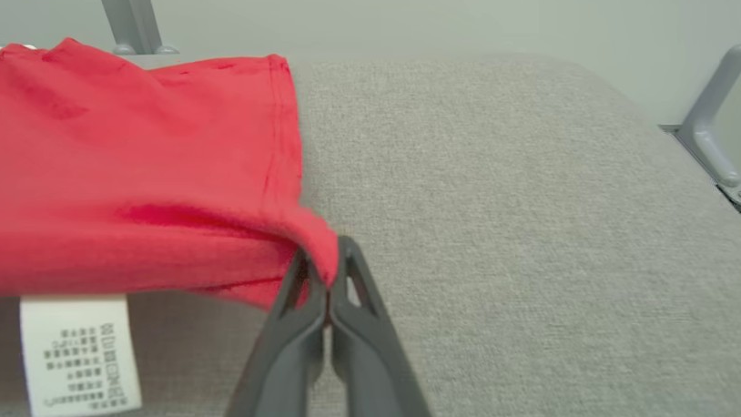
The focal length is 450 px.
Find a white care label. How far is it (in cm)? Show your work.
Position in the image: (80, 357)
Endpoints: (24, 361), (133, 347)
Size in the image = sqrt((133 - 24)^2 + (361 - 347)^2) = 110 px
Physical size: about 2.4 cm
Distance = focal length * physical size / size in the image = 450 * 2.4 / 110 = 9.8 cm
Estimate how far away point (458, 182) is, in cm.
28.2
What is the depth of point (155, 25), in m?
0.694
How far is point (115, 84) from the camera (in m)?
0.316
